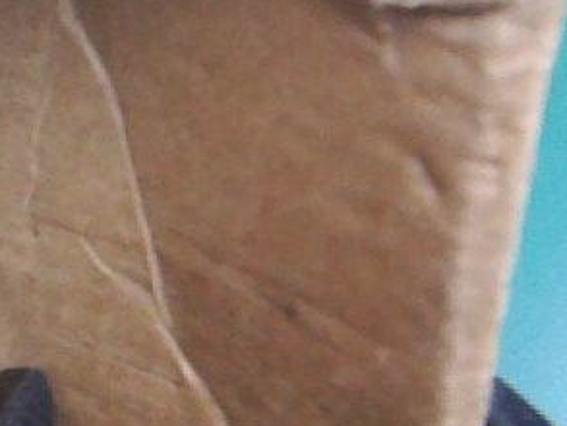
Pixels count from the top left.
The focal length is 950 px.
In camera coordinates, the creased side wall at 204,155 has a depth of 102 millimeters.
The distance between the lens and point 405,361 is 99 millimeters.
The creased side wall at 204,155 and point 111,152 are 12 millimeters apart.
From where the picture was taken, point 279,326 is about 103 millimeters away.
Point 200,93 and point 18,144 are 25 millimeters apart.
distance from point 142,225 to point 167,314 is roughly 11 millimeters
